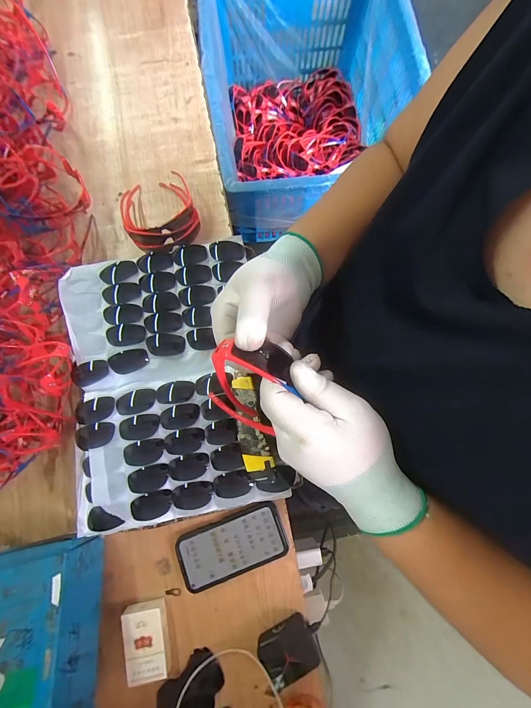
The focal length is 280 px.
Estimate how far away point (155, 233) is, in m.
0.49
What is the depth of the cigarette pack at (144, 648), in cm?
40.3
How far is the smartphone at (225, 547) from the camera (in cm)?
43.2
